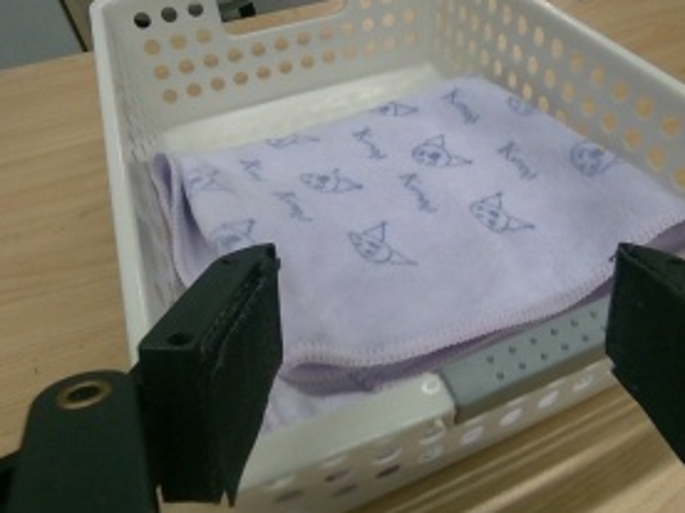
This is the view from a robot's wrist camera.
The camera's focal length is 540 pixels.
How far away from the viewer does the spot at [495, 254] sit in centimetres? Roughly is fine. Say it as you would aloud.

Twenty-two centimetres.

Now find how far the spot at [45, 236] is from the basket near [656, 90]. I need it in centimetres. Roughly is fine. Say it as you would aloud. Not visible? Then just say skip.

Thirty centimetres.

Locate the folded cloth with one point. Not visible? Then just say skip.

[423, 219]

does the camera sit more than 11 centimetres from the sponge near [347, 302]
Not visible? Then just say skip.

skip

